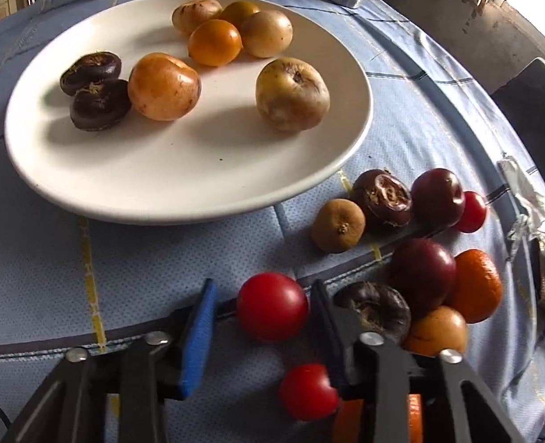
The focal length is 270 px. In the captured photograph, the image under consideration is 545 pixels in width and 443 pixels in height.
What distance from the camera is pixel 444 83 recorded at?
28.7cm

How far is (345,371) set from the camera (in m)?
0.068

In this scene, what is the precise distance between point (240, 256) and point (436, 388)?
10.6 centimetres

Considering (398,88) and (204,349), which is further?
(398,88)

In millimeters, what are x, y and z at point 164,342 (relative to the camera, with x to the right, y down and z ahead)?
(-33, 37, 74)

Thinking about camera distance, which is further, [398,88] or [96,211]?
[398,88]

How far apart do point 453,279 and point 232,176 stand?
0.431 feet

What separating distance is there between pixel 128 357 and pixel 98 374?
0.012 metres

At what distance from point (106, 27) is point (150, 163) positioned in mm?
169

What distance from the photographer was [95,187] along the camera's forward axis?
11.2 centimetres

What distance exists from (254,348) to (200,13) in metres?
0.242

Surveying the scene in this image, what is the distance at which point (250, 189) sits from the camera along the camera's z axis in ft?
0.437

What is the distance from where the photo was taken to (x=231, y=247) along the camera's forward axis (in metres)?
0.137

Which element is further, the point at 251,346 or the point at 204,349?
the point at 251,346

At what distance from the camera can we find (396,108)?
0.730ft

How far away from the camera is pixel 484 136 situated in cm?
25.5

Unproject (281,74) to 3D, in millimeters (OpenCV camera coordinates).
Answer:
(6, -81, 135)

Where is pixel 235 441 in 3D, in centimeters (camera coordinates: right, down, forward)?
(-1.6, 10.3, 9.6)

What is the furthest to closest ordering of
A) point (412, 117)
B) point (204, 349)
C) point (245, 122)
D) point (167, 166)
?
1. point (412, 117)
2. point (245, 122)
3. point (167, 166)
4. point (204, 349)

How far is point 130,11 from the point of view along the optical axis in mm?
175

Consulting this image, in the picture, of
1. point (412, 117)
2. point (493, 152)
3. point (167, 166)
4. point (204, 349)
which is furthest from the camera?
point (493, 152)

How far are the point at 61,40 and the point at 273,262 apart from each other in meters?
0.244

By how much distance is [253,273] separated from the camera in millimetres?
134
